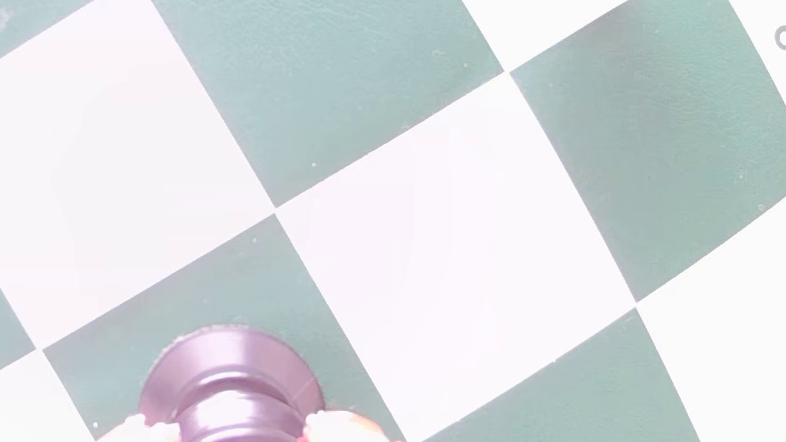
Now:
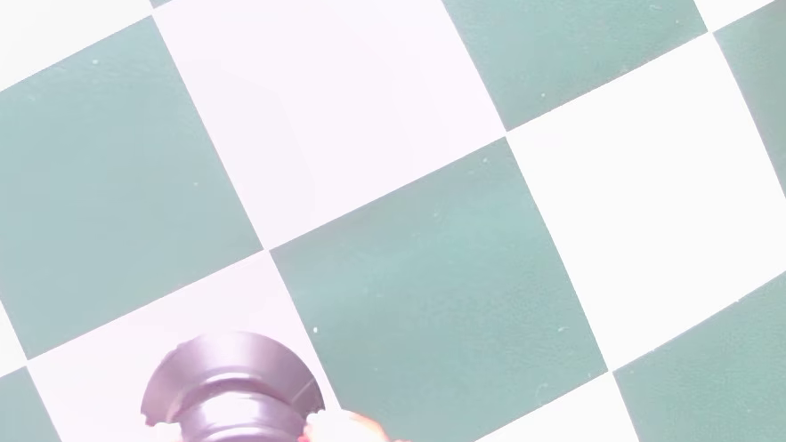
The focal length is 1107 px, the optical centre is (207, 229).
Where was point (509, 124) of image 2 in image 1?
[278, 199]
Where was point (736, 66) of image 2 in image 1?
[539, 105]
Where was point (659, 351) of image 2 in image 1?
[464, 422]
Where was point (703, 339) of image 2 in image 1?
[514, 404]
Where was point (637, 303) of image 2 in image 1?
[434, 374]
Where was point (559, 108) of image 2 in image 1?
[332, 177]
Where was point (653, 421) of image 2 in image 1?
out of view
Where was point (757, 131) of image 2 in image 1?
[567, 174]
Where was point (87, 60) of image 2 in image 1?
out of view
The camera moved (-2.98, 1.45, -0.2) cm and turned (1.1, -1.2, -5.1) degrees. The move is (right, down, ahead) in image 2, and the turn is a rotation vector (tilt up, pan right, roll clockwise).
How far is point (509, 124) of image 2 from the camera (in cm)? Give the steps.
In image 1: (278, 199)
Lens distortion: too large to triangulate
Depth ≈ 15.0 cm
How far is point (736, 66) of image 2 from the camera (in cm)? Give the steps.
In image 1: (539, 105)
Lens distortion: too large to triangulate
Depth ≈ 14.7 cm
